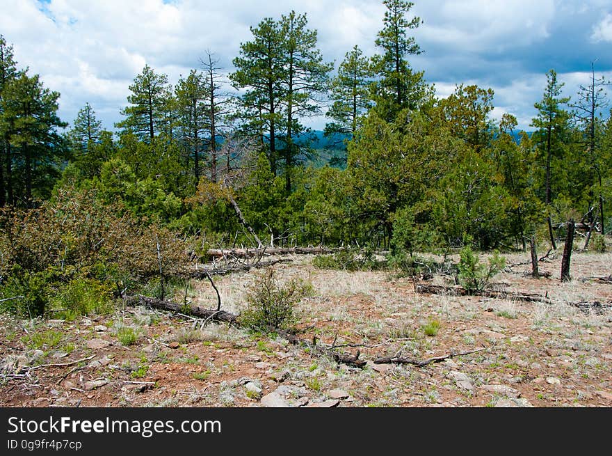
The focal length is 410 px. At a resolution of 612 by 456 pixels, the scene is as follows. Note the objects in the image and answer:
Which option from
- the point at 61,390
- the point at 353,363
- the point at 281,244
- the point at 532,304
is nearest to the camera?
the point at 61,390

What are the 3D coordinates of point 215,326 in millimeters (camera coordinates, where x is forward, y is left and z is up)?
(6543, 1454, -1583)

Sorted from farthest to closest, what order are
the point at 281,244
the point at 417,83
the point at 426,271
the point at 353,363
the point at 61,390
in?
the point at 417,83, the point at 281,244, the point at 426,271, the point at 353,363, the point at 61,390

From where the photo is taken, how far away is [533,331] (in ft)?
22.3

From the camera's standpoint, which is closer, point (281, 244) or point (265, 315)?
point (265, 315)

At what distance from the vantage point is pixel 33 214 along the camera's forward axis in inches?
348

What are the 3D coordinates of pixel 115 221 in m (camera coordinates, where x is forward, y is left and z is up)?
(9.30, 4.38, 0.16)

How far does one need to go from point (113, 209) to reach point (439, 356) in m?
8.92

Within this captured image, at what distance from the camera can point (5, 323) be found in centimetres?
612

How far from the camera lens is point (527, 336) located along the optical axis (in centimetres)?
650

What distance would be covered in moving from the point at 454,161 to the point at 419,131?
3.43m

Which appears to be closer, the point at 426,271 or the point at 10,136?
the point at 426,271

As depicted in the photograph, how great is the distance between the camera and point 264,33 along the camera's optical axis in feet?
76.9

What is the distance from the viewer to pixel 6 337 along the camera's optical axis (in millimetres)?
5457

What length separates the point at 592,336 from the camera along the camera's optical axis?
21.3 ft

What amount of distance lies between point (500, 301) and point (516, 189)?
17.4 feet

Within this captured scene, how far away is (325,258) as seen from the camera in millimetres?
14211

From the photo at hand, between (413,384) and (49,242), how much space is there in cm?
695

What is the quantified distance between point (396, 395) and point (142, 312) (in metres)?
4.80

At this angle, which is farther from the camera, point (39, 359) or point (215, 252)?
point (215, 252)
